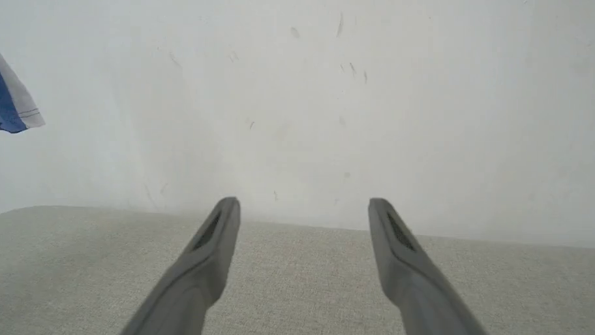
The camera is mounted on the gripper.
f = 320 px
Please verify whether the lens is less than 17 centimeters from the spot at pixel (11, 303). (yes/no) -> no
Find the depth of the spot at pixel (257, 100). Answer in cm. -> 49.9
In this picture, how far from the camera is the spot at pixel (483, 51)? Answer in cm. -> 39.3
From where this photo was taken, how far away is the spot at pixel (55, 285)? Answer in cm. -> 33.8
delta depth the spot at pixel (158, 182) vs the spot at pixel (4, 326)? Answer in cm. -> 33.2
